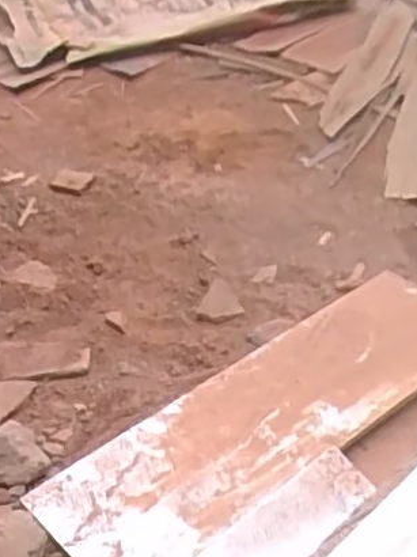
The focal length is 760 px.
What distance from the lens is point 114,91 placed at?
4.091ft

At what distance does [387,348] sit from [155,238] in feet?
1.053

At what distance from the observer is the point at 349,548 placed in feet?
1.650

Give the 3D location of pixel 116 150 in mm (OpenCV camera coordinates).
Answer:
(-132, -176, 1104)

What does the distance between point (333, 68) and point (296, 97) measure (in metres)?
0.134

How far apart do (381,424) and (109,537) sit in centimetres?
28.2

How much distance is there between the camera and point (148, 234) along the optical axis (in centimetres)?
96.4

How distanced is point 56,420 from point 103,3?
954 mm

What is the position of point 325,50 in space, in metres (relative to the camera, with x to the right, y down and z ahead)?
(0.193, -0.377, 1.397)

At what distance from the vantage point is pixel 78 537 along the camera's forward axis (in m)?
0.594

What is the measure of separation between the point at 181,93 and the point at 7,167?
0.323m

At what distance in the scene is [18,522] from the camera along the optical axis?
0.589m

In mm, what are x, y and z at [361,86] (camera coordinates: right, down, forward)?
(235, -292, 1281)

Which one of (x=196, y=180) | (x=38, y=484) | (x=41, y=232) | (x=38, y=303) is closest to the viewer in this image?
(x=38, y=484)

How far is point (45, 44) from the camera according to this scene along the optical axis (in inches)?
52.08

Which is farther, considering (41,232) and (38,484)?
(41,232)

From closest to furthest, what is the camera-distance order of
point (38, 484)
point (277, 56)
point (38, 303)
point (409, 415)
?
1. point (38, 484)
2. point (409, 415)
3. point (38, 303)
4. point (277, 56)

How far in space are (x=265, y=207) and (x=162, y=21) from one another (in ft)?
1.675

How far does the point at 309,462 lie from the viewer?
0.650m

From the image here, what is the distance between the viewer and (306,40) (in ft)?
4.650

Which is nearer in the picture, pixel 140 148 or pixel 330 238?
pixel 330 238

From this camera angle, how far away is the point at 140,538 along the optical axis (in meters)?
0.591

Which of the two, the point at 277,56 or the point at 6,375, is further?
the point at 277,56
